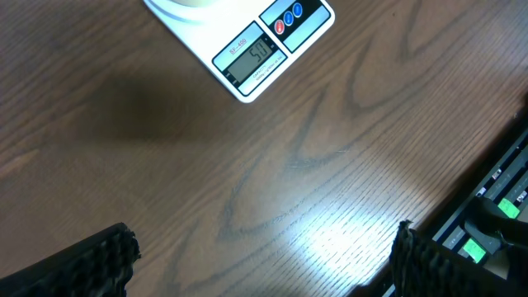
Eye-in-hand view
<question>To get my fingers lined up with the scale at column 248, row 36, which way and how far do I move sideways in millimeters?</question>
<answer>19 millimetres left</answer>
<question>Along the approach axis only, how far from the fingertips to the scale at column 248, row 36?
A) 2105 millimetres
B) 1035 millimetres
C) 250 millimetres
D) 509 millimetres</question>
<answer>C</answer>
<question>For the tool to point directly at the scale at column 248, row 36, does it move up or down in the camera picture?
A) down
B) up</question>
<answer>B</answer>
